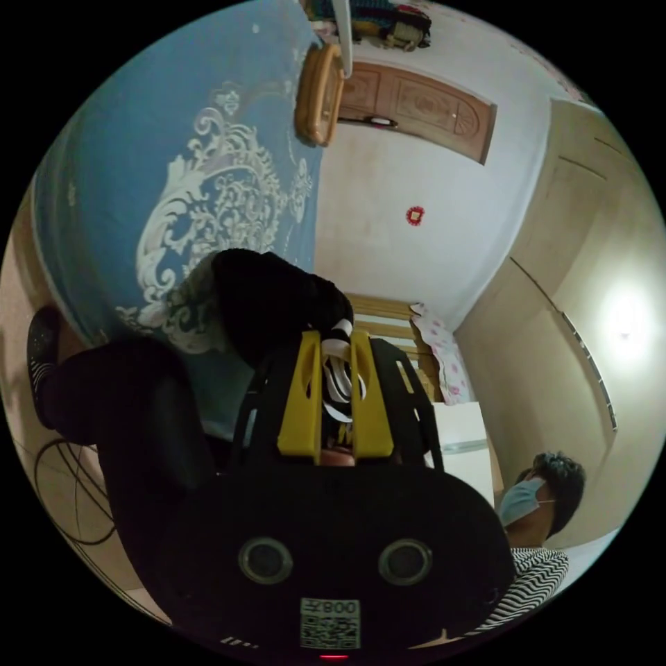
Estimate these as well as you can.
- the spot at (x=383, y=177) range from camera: 7.1 feet.
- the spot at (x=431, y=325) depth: 11.5 feet.
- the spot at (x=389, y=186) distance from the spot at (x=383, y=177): 0.5 feet.
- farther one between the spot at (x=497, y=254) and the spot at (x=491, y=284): The spot at (x=491, y=284).
